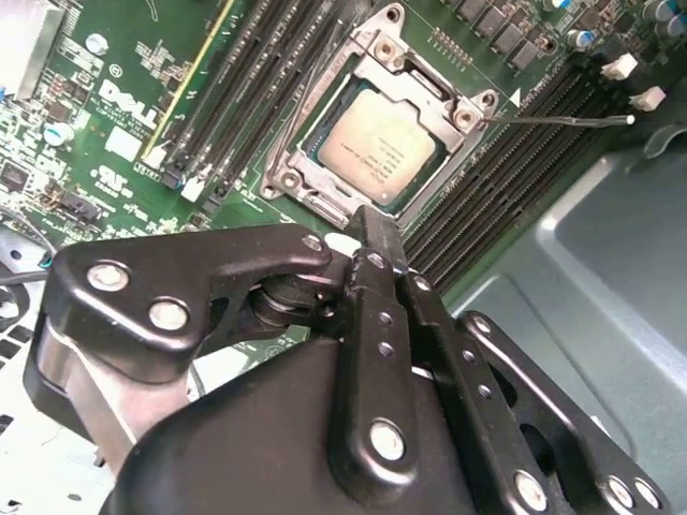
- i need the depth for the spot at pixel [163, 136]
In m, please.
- Around 0.175 meters
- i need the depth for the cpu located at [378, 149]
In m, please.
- Around 0.195 meters
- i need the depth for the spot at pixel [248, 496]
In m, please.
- Around 0.053 meters
